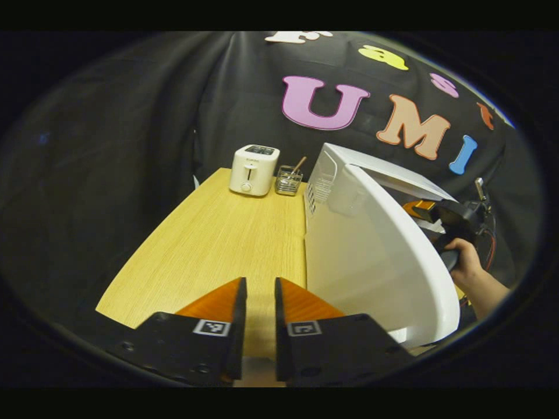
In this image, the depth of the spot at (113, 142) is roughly 0.29 m.
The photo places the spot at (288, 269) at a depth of 0.36 m.
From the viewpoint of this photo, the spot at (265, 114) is 0.63 m away.
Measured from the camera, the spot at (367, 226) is 0.20 m away.
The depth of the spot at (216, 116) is 0.60 m.
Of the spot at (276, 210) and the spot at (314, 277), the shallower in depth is the spot at (314, 277).
